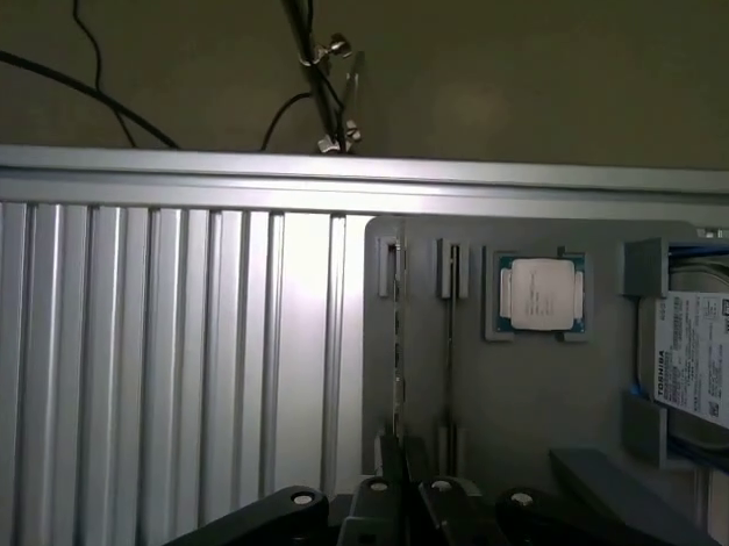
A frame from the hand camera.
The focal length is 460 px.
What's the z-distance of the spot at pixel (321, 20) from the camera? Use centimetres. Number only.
117.6

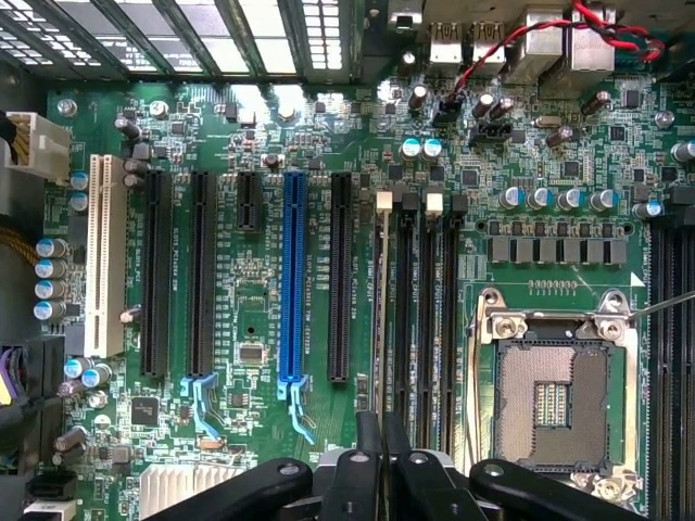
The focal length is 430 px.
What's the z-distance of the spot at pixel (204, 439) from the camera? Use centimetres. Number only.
19.3

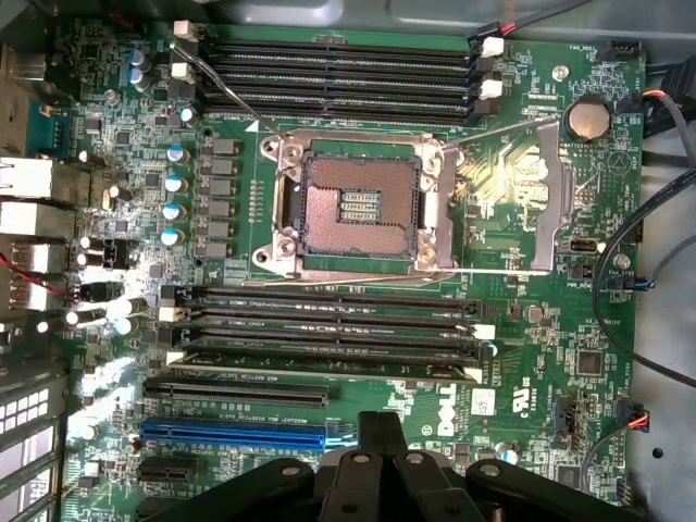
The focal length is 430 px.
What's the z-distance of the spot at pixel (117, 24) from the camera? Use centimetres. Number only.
22.0

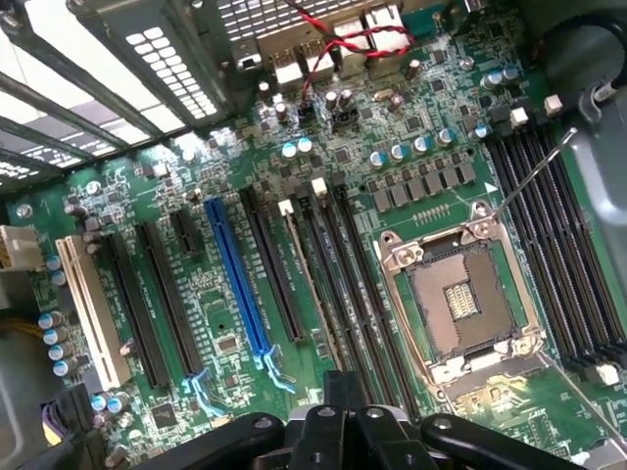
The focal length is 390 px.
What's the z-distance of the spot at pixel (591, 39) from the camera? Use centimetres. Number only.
19.0

